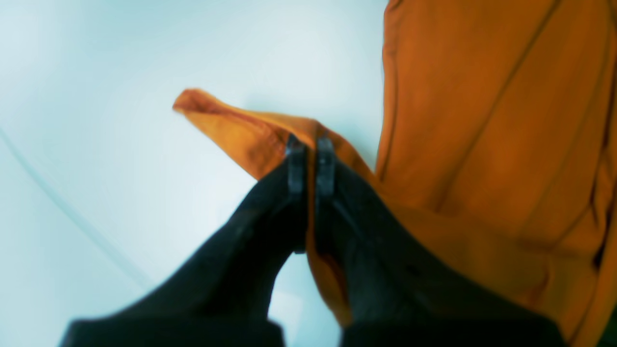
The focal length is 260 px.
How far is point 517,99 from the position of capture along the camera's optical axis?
193 millimetres

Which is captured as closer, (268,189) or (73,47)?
(268,189)

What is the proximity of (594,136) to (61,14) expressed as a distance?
1.459 ft

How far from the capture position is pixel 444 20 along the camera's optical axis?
20.1 centimetres

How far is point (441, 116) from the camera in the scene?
19.5 cm

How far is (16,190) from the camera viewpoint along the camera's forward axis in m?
0.203

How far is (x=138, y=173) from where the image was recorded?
0.205 metres

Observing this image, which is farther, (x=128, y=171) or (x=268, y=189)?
(x=128, y=171)

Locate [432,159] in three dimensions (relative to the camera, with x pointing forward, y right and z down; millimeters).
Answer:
(191, 87, -12)

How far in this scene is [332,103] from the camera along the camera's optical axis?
0.209m

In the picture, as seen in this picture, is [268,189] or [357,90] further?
[357,90]

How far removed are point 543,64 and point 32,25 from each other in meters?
0.424

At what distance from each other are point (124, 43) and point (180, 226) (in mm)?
162

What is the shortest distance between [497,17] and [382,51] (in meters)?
0.089

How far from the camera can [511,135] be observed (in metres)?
0.189

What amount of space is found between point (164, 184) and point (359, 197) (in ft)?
0.589

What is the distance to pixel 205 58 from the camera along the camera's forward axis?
21.6 centimetres

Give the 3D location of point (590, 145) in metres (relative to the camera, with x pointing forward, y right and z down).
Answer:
(0.191, 0.206, -0.023)

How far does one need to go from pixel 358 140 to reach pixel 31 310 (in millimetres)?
282

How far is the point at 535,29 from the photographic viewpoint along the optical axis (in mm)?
196

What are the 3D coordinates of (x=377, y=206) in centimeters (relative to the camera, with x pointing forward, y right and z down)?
(7.8, 1.9, 0.9)
